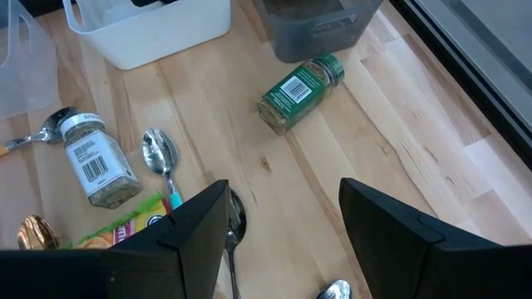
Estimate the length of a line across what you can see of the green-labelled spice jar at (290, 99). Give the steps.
True size ≈ 11.3 cm
Edges: (265, 121), (337, 59)
Size in the image = sqrt((337 - 265)^2 + (121 - 59)^2) = 95 px
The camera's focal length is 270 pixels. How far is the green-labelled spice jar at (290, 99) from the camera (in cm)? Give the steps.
Distance = focal length * true size / size in the image = 270 * 11.3 / 95 = 32.1 cm
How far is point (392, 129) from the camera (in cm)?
33.4
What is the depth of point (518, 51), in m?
1.333
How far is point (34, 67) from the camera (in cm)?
33.4
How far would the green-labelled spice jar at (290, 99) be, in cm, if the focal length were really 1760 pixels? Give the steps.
Distance = focal length * true size / size in the image = 1760 * 11.3 / 95 = 209.3 cm
